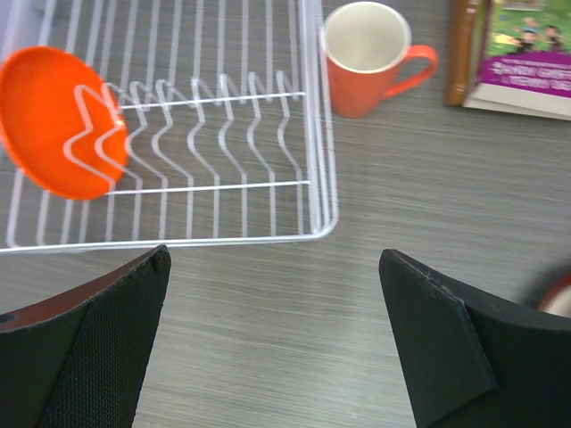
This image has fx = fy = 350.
Question: What distance along the pointing axis separates the jaws from the orange plate near (40, 76)? Give it in mm. Roughly is fine.
Answer: Estimated 230 millimeters.

Question: lateral offset of the orange mug near (366, 36) from the gripper fingers? Give it in mm. Roughly is fine.
Answer: 90 millimeters to the right to line up with the orange mug near (366, 36).

Question: Tell me whether the book near (518, 62) is left or right of the end effector.
Answer: Right, judging by the image.

